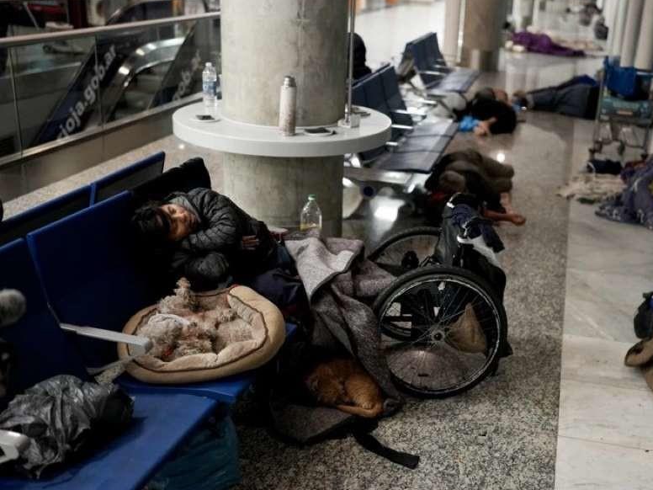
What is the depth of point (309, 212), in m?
4.418
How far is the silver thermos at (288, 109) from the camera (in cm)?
408.2
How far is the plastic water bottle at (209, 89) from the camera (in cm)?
482.0
